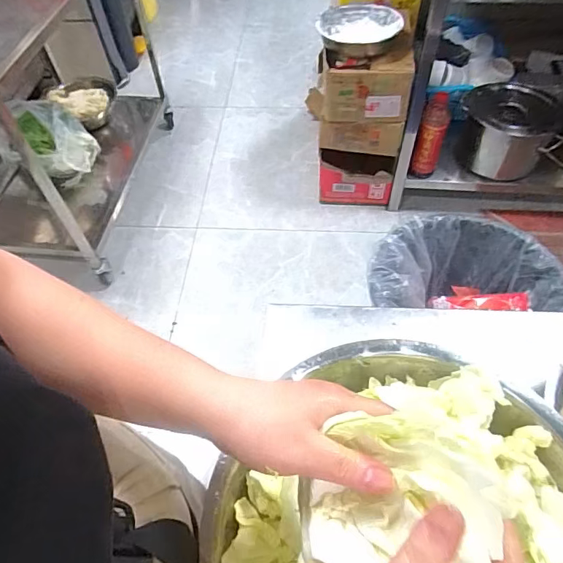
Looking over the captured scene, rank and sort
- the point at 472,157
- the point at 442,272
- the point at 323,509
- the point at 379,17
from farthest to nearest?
the point at 472,157 > the point at 379,17 > the point at 442,272 > the point at 323,509

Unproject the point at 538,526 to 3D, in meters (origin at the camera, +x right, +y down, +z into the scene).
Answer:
(0.224, 0.213, 0.393)

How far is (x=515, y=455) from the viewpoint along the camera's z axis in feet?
1.40

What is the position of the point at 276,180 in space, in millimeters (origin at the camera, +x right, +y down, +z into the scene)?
(-23, -430, 1922)

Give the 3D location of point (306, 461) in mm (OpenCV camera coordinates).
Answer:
(14, 103, 258)

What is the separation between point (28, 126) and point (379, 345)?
1632 millimetres

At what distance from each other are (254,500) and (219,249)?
4.446 feet

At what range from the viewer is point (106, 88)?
1.86 metres

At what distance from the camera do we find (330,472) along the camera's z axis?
0.26 m

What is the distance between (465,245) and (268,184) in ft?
3.21

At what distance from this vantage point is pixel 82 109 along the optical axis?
1.81 meters

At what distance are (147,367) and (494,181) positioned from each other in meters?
1.66

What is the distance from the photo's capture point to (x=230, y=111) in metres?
2.20

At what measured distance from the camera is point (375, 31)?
1.44 metres

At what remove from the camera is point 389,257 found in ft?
3.54

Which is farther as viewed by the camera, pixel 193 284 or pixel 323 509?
pixel 193 284

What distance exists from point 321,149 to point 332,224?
29.5cm

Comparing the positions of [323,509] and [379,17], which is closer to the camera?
[323,509]

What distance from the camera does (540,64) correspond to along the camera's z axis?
6.620ft

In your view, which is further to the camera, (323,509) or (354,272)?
(354,272)

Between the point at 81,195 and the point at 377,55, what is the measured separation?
1202 millimetres

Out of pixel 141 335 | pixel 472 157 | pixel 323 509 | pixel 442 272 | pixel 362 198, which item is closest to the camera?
pixel 323 509

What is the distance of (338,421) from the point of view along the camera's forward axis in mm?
267
